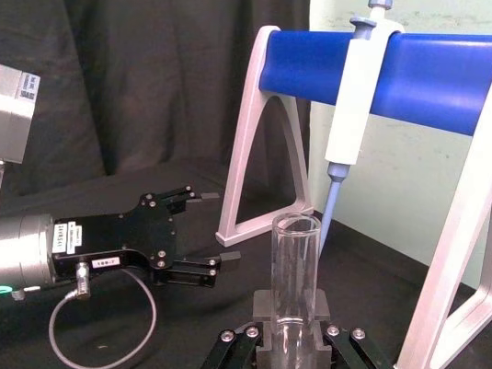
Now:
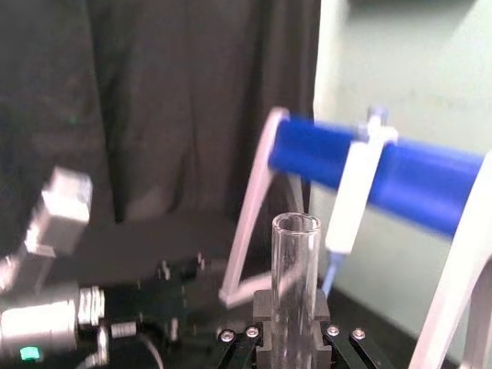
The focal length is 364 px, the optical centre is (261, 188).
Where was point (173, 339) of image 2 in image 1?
[162, 270]
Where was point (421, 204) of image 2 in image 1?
[434, 102]
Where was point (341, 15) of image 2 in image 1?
out of view
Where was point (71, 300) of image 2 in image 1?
[43, 231]
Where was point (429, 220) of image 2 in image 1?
[443, 119]
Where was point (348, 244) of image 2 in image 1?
[351, 156]
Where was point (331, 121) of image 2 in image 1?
hidden
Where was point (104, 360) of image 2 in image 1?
[84, 292]
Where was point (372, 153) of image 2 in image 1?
[376, 48]
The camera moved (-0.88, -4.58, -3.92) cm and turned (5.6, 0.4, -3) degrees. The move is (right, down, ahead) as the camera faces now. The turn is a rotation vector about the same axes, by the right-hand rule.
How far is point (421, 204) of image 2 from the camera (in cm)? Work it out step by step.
In image 1: (434, 102)
Lens distortion: small
Corrected for the turn = (434, 102) rotated by (-5.6, -0.4, 3) degrees = (431, 148)
Disparity in y = 148 - 204 = -56 px
Pixels from centre = 148 - 188 = -40 px
Depth = (focal length × move down - pixels from centre × move ahead) / disparity = (364 × (-4.58) - (-40) × (-3.92)) / (-56) = (-1667.12 - 156.8) / (-56) = -1823.92 / (-56) = 32.6 cm
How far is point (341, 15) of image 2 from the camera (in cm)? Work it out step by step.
In image 1: out of view, so can't triangulate
Estimated depth ≈ 81.2 cm
